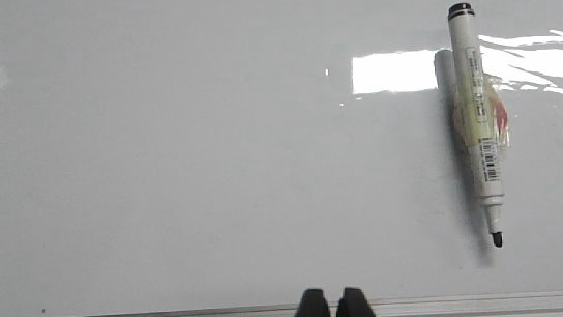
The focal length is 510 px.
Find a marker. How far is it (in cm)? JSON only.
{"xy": [477, 110], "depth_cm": 27.6}
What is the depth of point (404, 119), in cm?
30.2
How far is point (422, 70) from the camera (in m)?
0.311
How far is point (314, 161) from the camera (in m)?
0.295
